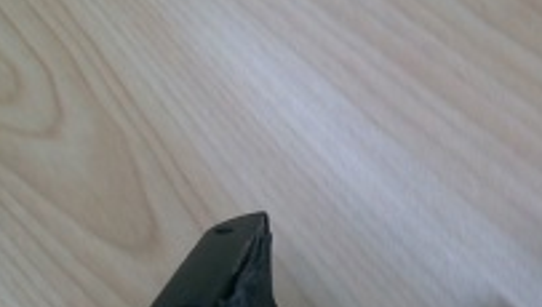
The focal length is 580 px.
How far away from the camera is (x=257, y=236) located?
0.088 meters

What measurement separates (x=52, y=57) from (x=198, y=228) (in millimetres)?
59

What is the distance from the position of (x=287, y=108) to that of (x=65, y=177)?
0.051 meters

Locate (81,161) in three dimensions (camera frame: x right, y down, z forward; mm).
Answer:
(-40, 2, 136)

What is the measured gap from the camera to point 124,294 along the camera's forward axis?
0.389 ft

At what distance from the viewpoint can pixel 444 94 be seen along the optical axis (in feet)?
0.462

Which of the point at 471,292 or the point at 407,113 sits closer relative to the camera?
the point at 471,292

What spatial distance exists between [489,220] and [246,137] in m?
0.058

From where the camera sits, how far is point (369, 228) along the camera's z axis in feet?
0.402

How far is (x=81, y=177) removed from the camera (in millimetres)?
134

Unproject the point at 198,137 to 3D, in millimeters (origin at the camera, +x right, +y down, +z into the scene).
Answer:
(-16, -3, 138)

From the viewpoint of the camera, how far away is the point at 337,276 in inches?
4.61

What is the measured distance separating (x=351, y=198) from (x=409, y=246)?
0.017 meters

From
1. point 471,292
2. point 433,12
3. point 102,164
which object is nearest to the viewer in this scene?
point 471,292

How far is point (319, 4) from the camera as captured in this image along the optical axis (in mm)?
159

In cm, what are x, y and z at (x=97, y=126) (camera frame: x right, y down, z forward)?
(-3.8, -0.6, 14.1)

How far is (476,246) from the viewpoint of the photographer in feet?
0.390

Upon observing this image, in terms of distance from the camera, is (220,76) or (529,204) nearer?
(529,204)

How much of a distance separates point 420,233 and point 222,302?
64mm

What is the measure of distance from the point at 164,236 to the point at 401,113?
6.1cm

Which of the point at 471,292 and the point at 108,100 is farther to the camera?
the point at 108,100

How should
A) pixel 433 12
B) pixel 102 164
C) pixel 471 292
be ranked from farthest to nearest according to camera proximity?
pixel 433 12 > pixel 102 164 > pixel 471 292

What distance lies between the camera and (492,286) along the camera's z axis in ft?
0.373
